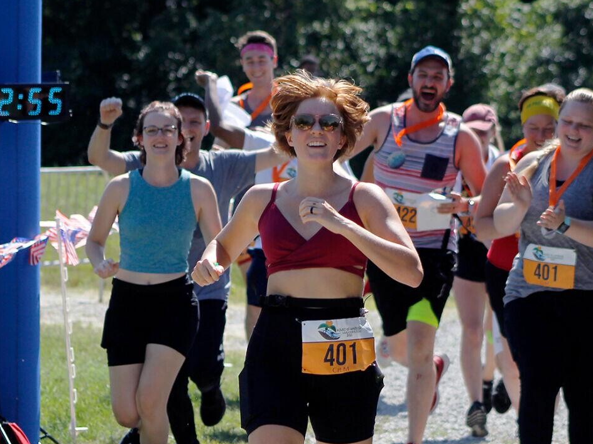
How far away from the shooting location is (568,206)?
13.1m

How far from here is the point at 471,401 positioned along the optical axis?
725 inches

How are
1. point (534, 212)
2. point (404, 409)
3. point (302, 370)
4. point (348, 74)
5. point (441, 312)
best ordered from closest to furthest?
1. point (302, 370)
2. point (534, 212)
3. point (441, 312)
4. point (404, 409)
5. point (348, 74)

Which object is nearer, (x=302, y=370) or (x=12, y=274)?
(x=302, y=370)

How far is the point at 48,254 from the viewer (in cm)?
3259

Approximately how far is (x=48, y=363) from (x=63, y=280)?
4.87m

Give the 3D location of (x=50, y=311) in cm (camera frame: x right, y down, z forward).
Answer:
(-250, 92, 2794)

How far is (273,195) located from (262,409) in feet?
2.87

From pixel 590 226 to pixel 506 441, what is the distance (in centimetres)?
533

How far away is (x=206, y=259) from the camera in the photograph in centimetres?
934

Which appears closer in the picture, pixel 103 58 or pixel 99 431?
pixel 99 431

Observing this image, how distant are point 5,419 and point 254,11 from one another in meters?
43.5

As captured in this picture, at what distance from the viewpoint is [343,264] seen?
9373 millimetres

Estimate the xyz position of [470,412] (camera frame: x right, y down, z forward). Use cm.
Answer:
(115, 125, 1806)

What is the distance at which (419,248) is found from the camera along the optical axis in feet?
51.0

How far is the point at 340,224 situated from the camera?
351 inches

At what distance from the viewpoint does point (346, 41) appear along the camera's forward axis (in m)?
61.8

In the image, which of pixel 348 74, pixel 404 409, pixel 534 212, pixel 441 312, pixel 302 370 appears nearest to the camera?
pixel 302 370

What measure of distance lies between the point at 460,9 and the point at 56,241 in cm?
4641

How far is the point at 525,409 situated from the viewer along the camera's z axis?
43.3 feet

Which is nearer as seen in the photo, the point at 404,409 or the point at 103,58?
the point at 404,409

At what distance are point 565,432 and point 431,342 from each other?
11.4ft

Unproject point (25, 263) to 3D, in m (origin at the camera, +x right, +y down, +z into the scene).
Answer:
(-1.53, 0.24, 15.57)
